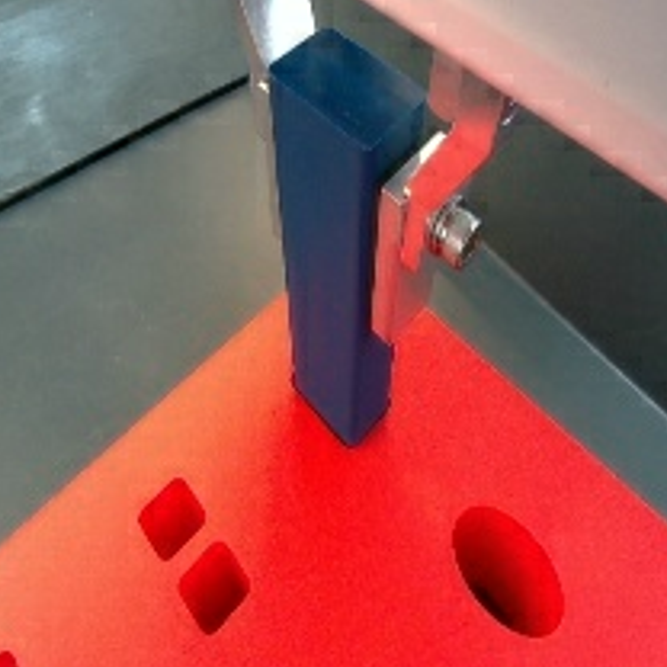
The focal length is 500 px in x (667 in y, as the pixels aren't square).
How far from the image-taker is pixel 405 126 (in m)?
0.116

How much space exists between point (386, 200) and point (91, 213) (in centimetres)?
27.7

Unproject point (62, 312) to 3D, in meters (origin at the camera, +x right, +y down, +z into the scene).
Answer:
(-0.157, -0.009, 0.286)

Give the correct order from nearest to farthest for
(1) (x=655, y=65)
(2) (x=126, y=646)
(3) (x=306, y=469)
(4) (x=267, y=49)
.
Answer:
1. (1) (x=655, y=65)
2. (4) (x=267, y=49)
3. (2) (x=126, y=646)
4. (3) (x=306, y=469)

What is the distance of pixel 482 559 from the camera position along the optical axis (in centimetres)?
18.8

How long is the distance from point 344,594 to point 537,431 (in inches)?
3.42

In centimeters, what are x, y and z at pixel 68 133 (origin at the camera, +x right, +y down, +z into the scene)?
(-18.6, -10.6, 34.9)

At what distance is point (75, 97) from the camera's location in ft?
1.154

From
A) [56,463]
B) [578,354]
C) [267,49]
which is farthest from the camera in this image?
[578,354]

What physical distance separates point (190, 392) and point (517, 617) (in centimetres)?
14.1

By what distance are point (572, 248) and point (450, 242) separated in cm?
18.1

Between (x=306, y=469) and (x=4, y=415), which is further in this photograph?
(x=4, y=415)

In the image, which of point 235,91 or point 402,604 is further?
point 235,91

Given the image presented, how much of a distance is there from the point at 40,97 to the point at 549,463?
36.0 cm

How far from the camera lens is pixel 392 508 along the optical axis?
17.4cm

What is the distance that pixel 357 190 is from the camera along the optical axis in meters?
0.117

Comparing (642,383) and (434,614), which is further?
(642,383)

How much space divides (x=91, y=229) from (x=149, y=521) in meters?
0.199

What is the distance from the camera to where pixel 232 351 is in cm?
20.8

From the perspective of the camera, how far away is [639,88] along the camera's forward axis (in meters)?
0.064

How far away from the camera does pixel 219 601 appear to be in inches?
6.94

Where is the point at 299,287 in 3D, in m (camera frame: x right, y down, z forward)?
(-0.011, -0.011, 0.158)

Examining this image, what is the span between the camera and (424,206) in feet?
0.370
